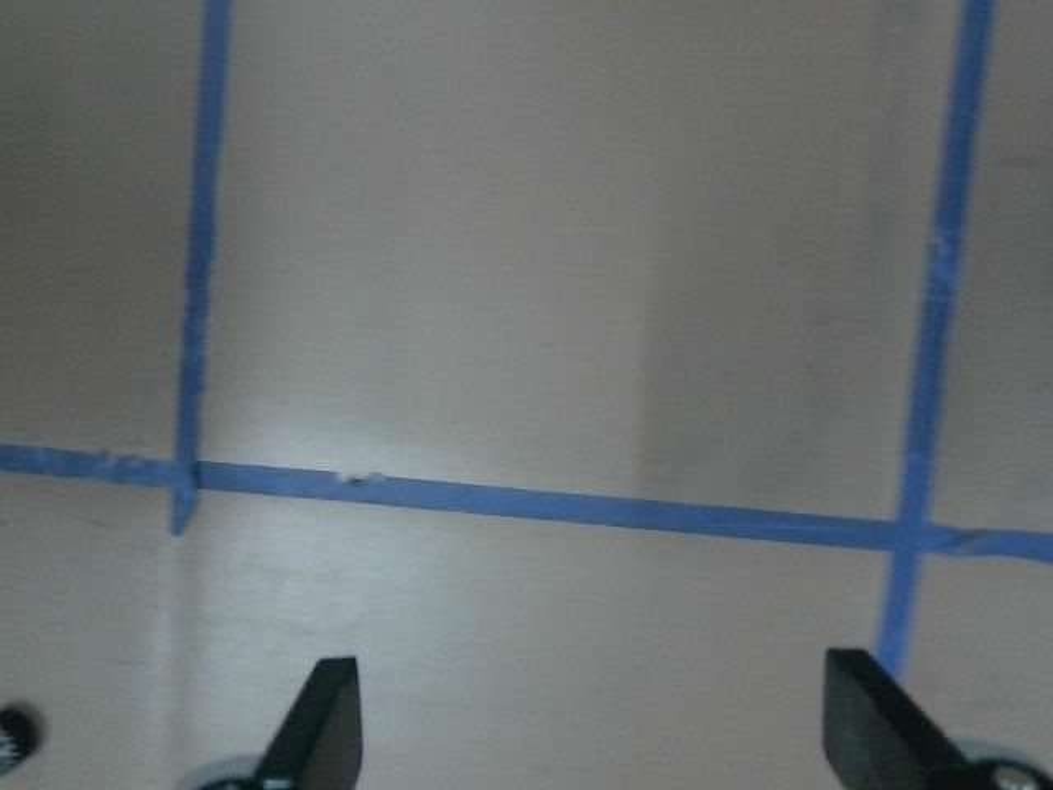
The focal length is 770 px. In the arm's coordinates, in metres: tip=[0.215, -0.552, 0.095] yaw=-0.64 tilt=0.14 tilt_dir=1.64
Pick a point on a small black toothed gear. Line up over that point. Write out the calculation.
Small black toothed gear: pixel (10, 738)
Spot straight below the gripper: (592, 563)
Offset right in the picture: about -0.216 m
Offset up in the picture: about -0.066 m
Picture right, in the arm's axes = (cos(yaw), sin(yaw)) = (cos(-0.64), sin(-0.64)) = (0.802, -0.597)
Picture up, in the arm's axes = (-sin(yaw), cos(yaw)) = (0.597, 0.802)
Move = offset right * picture right + offset up * picture up = -0.216 * (0.802, -0.597) + (-0.066) * (0.597, 0.802) = (-0.213, 0.076) m
Target = tip + move = (0.215, -0.552) + (-0.213, 0.076) = (0.002, -0.476) m
Length of the move = sqrt((-0.213)^2 + 0.076^2) = 0.226 m
Lined up before moving (within 0.02 m)? 0.226 >= 0.02, so no
